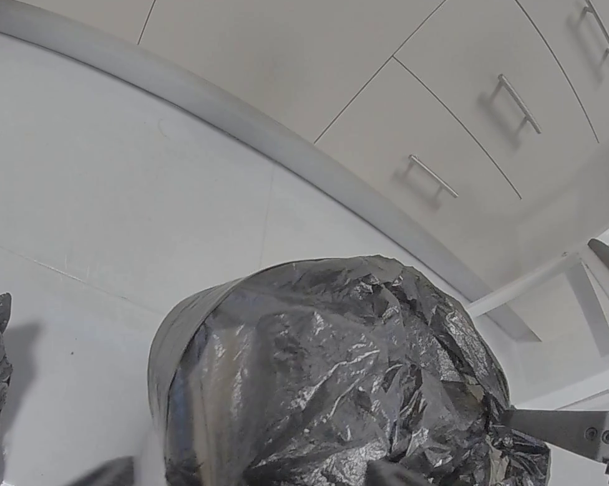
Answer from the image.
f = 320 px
Could you tell me how far apart the surface at x=22, y=402 and the surface at x=497, y=172 really are?
Answer:
About 88.0 cm
How far is it from the surface at x=212, y=130 over to the surface at x=6, y=308?
Answer:
About 56.7 cm
I need to know which is nearer the camera, the surface at x=22, y=402 or the surface at x=168, y=278.
Answer:
The surface at x=22, y=402
Looking at this photo, is the surface at x=0, y=305 or the surface at x=14, y=310 farther from where the picture was taken?
Answer:
The surface at x=14, y=310
Say whether the surface at x=6, y=308 sits closer to the lens than the surface at x=497, y=172 does. Answer yes or no.
Answer:
Yes
